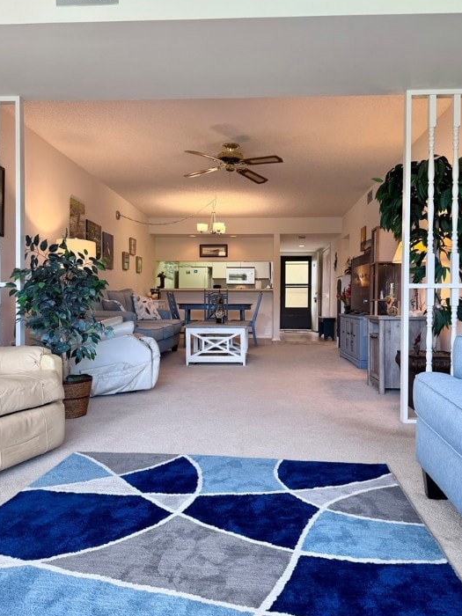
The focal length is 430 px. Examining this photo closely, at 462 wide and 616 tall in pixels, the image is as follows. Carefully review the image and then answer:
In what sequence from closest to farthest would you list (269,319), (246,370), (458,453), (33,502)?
(458,453) < (33,502) < (246,370) < (269,319)

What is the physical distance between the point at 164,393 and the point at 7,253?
6.82 feet

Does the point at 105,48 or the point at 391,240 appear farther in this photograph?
the point at 391,240

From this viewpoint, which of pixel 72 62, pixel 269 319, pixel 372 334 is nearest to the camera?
pixel 72 62

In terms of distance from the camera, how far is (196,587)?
3.96 ft

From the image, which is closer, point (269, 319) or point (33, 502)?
point (33, 502)

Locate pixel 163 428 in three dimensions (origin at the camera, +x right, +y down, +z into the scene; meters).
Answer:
(-0.44, 0.78, 2.79)

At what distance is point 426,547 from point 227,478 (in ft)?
2.87

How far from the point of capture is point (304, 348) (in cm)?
767

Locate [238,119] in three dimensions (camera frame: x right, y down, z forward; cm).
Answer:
(7, -192, 438)

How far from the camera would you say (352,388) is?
13.4 ft

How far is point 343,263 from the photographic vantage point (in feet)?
30.7

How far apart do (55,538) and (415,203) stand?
317 centimetres

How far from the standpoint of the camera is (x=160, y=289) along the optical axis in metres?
9.37

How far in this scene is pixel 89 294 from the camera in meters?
3.07

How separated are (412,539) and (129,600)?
94 centimetres

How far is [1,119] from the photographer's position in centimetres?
415

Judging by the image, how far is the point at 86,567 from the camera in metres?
1.30

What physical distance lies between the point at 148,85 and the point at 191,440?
94.4 inches

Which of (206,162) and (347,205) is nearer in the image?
(206,162)

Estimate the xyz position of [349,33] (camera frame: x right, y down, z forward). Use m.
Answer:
(0.65, -1.50, 2.36)

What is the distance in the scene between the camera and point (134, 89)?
3050 millimetres

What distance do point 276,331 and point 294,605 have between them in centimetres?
828
